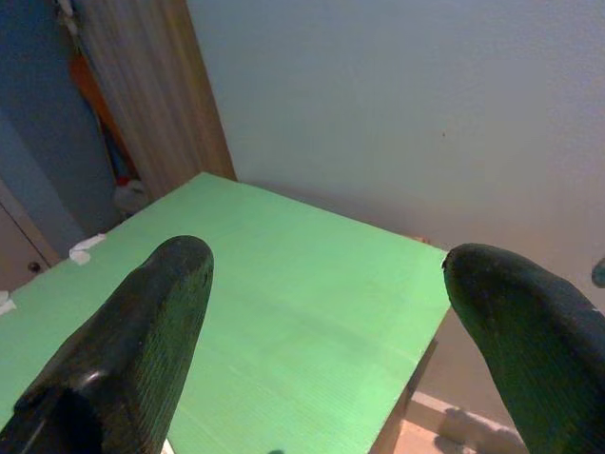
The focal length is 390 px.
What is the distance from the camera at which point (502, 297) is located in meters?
0.078

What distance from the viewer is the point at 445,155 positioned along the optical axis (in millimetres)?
415

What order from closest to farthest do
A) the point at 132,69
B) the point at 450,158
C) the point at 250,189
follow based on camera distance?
the point at 450,158
the point at 250,189
the point at 132,69

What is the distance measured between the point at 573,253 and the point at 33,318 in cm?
60.0

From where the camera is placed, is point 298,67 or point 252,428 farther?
point 298,67

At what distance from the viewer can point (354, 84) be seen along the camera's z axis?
42.2cm

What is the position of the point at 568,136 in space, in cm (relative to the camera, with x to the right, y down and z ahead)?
(23.9, -8.1, 34.2)

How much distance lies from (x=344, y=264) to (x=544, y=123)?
23.4 centimetres

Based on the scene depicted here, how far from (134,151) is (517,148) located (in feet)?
2.839

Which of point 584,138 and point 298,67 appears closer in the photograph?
point 584,138

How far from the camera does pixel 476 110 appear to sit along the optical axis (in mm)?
371

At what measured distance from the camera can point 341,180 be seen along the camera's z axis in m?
0.512

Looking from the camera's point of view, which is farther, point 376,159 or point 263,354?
point 376,159

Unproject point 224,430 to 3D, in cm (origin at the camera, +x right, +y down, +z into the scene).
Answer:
(-6.1, 16.2, 30.3)

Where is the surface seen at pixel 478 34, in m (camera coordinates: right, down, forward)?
(0.153, -0.167, 0.333)

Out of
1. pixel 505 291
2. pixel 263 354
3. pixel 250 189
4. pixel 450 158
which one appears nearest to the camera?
pixel 505 291

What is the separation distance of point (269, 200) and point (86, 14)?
1.886 ft

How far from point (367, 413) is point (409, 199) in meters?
0.264

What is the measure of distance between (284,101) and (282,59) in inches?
2.02

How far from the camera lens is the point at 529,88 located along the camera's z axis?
13.26 inches

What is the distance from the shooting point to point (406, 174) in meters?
0.456

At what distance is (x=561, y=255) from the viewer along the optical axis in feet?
1.351

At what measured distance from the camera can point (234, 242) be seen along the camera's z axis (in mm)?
484
